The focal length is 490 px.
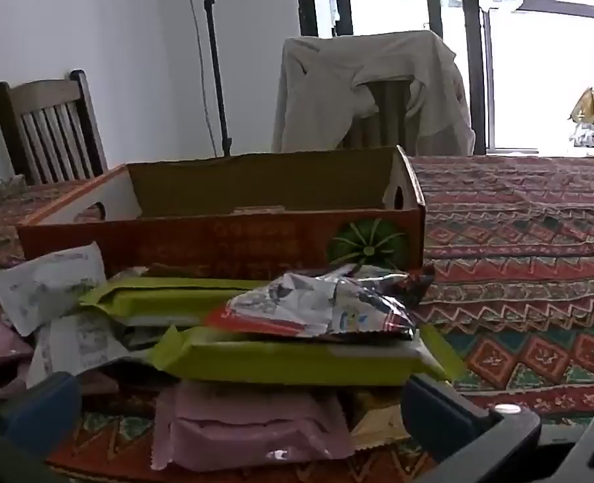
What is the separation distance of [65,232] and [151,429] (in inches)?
7.70

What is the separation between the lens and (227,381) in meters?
0.233

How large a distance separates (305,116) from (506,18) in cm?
271.6

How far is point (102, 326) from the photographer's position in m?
0.276

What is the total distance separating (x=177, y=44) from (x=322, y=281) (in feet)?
6.516

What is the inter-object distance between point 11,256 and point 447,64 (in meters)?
1.107

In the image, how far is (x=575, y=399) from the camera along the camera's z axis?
0.230 meters

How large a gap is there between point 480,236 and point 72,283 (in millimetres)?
364

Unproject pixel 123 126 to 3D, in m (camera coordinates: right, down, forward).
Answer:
(-0.592, -0.405, 1.600)

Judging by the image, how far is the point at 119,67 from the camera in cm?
156.5

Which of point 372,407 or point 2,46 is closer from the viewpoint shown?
point 372,407

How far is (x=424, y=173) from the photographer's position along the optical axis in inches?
27.12

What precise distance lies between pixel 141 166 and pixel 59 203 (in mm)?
154

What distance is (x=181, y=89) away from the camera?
202.4 centimetres

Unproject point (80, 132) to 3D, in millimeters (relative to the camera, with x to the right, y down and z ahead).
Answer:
(-597, -310, 1260)

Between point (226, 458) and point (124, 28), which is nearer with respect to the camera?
point (226, 458)

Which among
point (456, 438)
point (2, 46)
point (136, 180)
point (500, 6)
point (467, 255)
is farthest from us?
point (500, 6)

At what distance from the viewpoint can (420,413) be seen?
110mm

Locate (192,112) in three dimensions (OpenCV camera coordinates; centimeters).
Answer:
(-44.3, -56.1, 204.7)

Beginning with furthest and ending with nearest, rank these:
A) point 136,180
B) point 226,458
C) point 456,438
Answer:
point 136,180 > point 226,458 > point 456,438

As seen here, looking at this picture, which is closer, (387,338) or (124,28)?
(387,338)

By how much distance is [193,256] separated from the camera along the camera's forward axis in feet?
1.167

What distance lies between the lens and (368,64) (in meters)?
1.252
